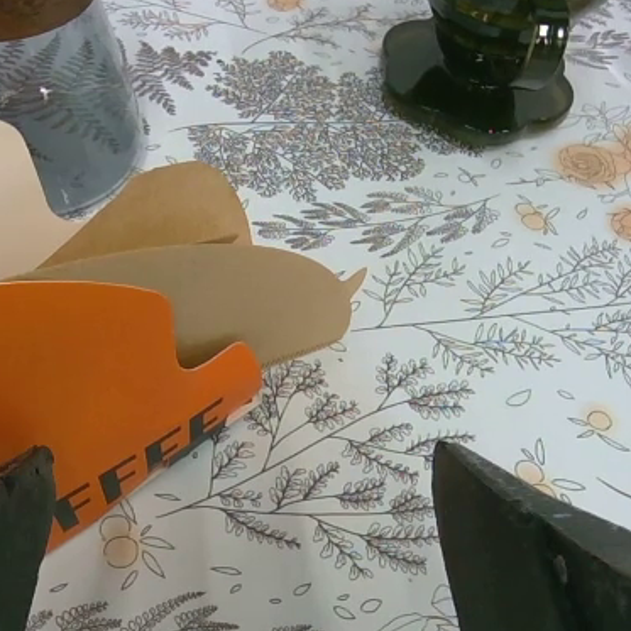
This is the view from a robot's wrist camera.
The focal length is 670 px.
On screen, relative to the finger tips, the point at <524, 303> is higher.
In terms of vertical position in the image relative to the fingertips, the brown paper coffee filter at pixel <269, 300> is further up.
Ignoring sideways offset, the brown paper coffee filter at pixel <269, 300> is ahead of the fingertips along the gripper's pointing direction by 53 millimeters.
